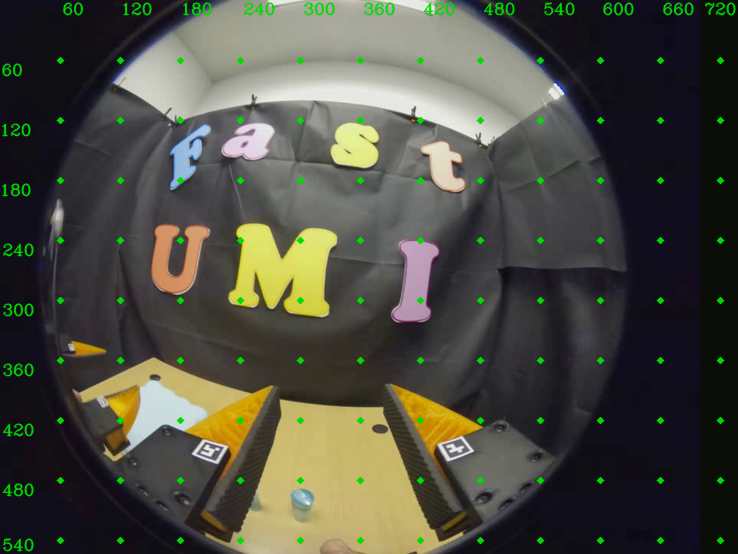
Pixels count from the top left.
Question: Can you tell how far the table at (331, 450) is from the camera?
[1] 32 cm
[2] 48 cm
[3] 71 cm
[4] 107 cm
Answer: 2

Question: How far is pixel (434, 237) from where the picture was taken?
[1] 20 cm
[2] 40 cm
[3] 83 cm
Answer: 3

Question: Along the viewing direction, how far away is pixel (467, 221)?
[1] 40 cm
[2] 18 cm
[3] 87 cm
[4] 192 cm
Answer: 3

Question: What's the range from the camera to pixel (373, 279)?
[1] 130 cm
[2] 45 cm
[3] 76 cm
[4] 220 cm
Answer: 3

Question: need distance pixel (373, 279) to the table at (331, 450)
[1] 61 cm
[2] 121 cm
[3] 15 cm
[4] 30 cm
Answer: 1

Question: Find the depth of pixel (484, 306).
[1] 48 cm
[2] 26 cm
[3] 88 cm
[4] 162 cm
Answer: 3

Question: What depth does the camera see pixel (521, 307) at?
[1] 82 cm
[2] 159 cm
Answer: 1

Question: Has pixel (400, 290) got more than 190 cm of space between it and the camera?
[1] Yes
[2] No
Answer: 2

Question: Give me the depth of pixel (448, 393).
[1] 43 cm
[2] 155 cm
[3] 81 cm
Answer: 3

